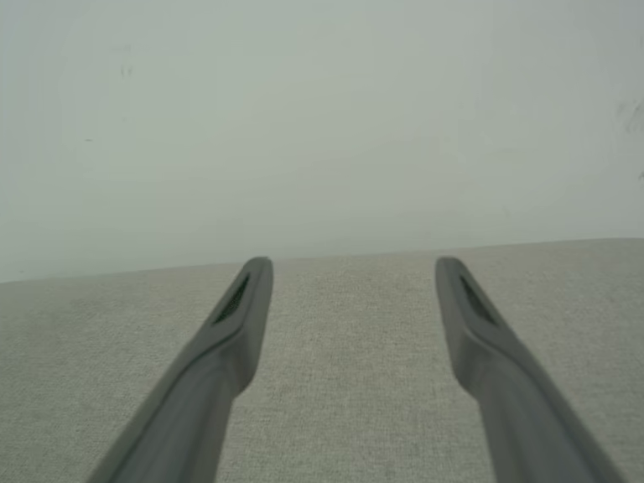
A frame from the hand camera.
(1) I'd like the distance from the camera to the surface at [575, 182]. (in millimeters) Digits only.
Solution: 581
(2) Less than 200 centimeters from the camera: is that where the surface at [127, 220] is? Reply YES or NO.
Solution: YES
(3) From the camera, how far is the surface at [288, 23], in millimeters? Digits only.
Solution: 560
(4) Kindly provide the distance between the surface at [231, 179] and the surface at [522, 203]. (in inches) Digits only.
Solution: 18.0
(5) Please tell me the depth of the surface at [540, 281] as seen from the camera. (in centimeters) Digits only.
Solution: 37.8
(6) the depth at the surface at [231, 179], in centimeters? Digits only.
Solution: 67.1
